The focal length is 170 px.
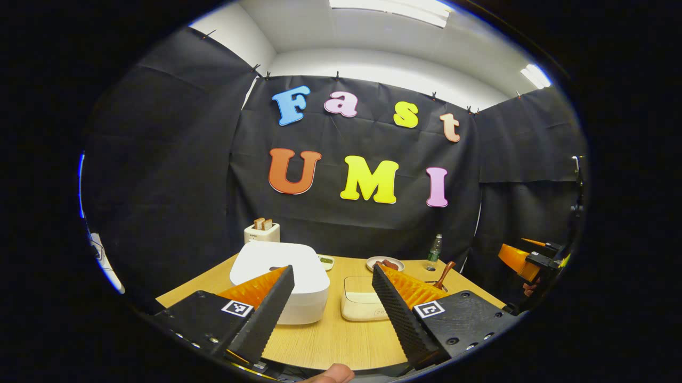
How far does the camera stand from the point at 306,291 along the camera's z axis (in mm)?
282

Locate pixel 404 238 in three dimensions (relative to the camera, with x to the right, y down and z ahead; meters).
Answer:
(0.401, 0.315, 0.990)

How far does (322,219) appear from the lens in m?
0.97

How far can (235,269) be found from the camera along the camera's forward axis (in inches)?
11.29

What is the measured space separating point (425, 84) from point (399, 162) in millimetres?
897

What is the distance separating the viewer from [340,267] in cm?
73.6

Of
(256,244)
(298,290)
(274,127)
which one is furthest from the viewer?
(274,127)

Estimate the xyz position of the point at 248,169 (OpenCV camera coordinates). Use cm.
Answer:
(-56.1, -16.9, 91.4)

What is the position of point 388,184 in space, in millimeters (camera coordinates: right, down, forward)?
(294, -66, 1011)

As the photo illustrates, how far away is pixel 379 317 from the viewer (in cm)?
34.5

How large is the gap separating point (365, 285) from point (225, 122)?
1.22 meters

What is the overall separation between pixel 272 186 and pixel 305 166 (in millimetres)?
238

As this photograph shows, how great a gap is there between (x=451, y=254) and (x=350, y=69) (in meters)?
1.78

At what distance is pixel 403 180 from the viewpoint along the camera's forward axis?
3.318 feet

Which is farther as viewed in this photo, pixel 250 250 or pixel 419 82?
pixel 419 82

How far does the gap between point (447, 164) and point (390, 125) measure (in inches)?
19.52

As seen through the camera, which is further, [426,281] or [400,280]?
[426,281]

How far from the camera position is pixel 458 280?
568 millimetres

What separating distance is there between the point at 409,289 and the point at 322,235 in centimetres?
91.4

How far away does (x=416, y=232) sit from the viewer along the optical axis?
0.99 metres

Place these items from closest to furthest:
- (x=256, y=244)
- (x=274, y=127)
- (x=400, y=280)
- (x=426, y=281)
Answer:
1. (x=400, y=280)
2. (x=256, y=244)
3. (x=426, y=281)
4. (x=274, y=127)

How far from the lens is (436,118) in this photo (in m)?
1.00

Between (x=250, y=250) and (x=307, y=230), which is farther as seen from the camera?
(x=307, y=230)
